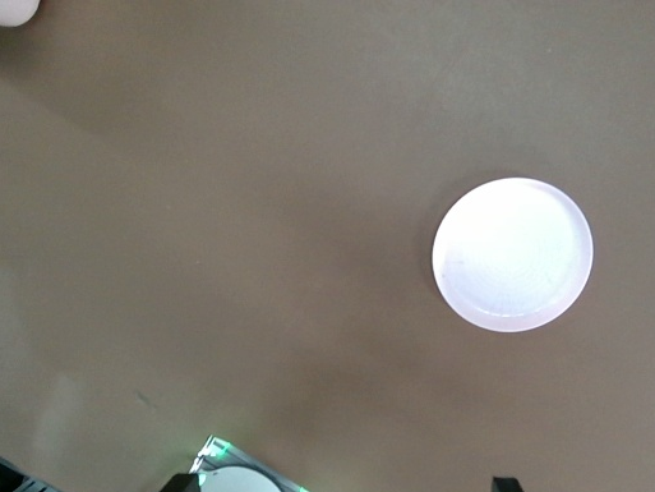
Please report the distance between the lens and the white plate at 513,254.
Approx. 594 mm.
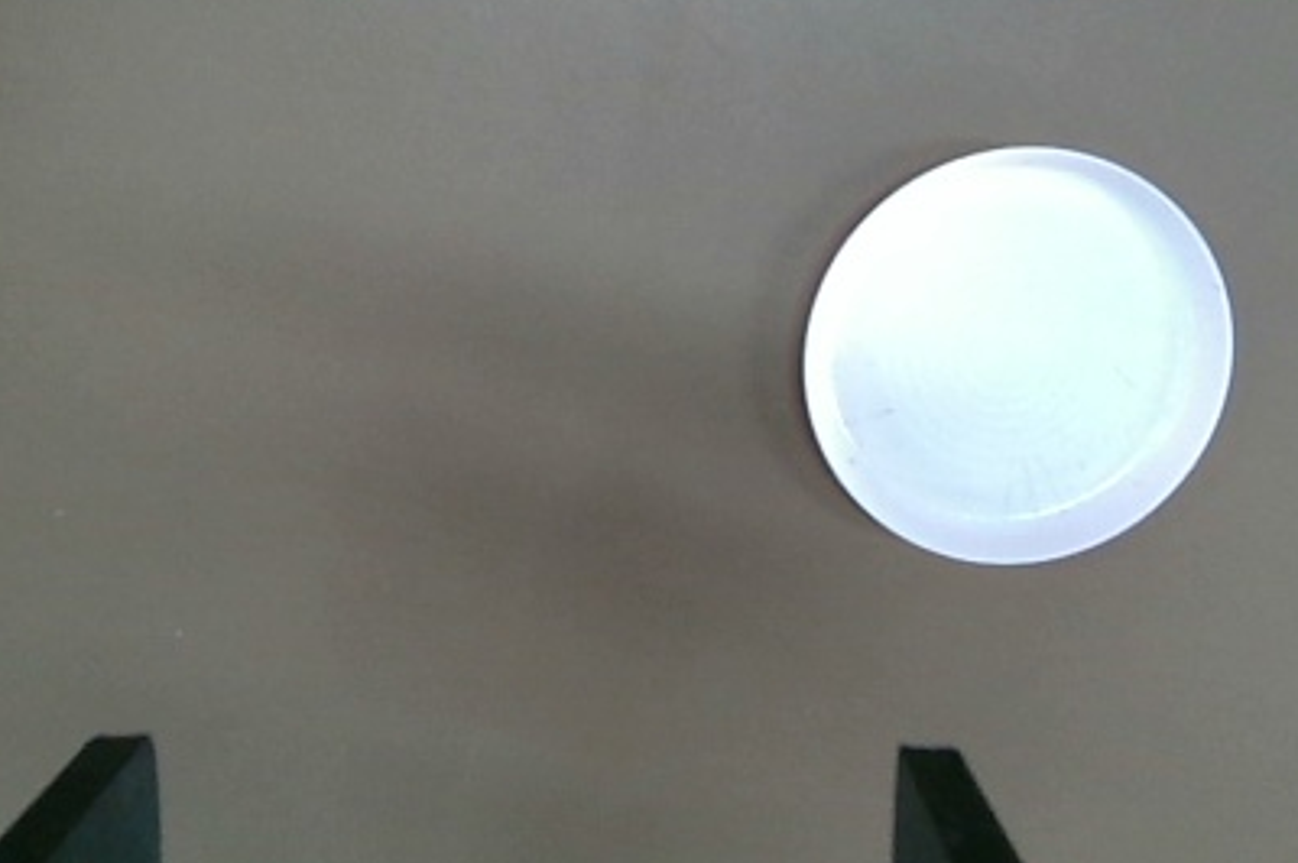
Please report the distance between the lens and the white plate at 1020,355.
Approx. 555 mm.
